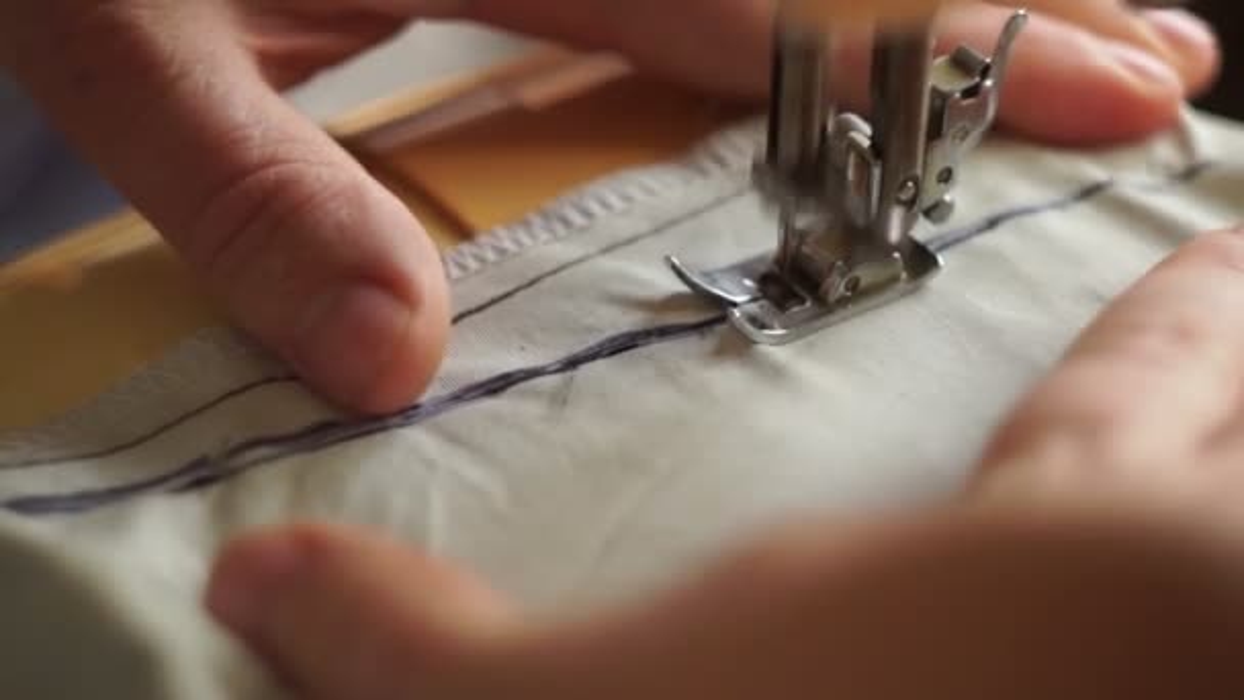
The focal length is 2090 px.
> So how far away from us is the presser foot located at (x=803, y=299) in this picture (centimetres)? Tell me briefly.
I'd estimate 23.1 cm.
